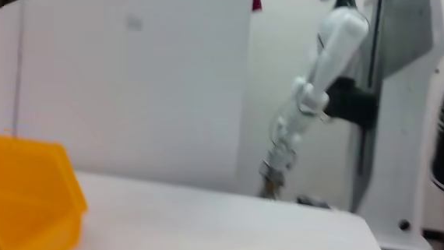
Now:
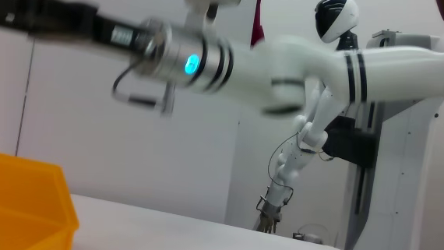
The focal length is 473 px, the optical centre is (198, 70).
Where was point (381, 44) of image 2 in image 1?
[378, 2]
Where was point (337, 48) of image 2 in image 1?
[335, 6]
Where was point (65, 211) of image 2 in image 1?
[71, 193]
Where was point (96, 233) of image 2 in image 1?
[104, 212]
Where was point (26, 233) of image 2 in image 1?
[31, 219]
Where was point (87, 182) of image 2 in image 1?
[90, 159]
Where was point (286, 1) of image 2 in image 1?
out of view
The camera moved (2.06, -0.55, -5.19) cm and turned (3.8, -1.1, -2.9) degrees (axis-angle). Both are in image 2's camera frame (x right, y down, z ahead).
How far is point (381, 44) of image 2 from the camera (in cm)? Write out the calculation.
Match in image 1: (378, 2)
Lens distortion: small
Corrected for the turn = (378, 2) rotated by (-3.8, 1.1, 2.9) degrees = (390, 43)
Disparity in x = 390 - 381 = 9 px, too small to triangulate
Depth by eye ≈ 202.4 cm
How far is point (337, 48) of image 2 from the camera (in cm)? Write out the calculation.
Match in image 1: (335, 6)
Lens distortion: small
Corrected for the turn = (335, 6) rotated by (-3.8, 1.1, 2.9) degrees = (346, 45)
Disparity in x = 346 - 337 = 9 px, too small to triangulate
Depth by eye ≈ 208.7 cm
